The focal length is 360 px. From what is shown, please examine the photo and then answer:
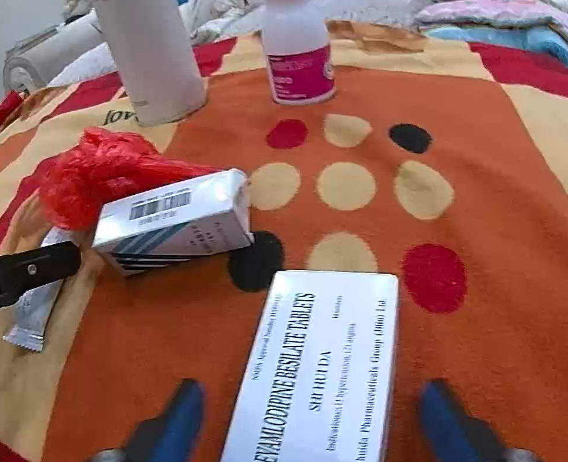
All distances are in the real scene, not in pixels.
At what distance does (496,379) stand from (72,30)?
6.486 ft

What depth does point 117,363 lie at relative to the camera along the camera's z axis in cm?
14.1

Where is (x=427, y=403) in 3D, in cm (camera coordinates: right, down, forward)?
(4.3, 5.1, 9.4)

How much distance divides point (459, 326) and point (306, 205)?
0.095 metres

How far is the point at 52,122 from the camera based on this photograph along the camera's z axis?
38.9cm

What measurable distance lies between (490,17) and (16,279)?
922mm

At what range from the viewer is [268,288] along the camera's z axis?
0.153 metres

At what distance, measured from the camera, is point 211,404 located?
0.399ft

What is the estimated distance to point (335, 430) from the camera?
0.089 metres

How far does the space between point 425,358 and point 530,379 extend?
4.2 cm

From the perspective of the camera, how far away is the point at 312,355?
107 mm

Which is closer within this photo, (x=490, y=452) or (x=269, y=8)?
(x=490, y=452)

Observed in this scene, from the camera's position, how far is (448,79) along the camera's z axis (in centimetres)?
26.8

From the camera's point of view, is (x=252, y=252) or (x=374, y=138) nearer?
(x=252, y=252)

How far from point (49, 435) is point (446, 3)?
1044 millimetres

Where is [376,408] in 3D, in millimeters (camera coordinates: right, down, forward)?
(26, 49, 91)

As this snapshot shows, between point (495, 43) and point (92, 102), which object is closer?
point (92, 102)

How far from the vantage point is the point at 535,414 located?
0.298ft

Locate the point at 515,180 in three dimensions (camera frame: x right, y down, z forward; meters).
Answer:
(0.124, -0.032, 0.168)

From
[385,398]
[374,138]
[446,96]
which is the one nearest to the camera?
[385,398]

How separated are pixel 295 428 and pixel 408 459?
0.133ft

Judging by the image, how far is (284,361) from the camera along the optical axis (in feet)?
0.354

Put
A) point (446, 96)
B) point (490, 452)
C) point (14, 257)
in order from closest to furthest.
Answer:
point (490, 452) < point (14, 257) < point (446, 96)
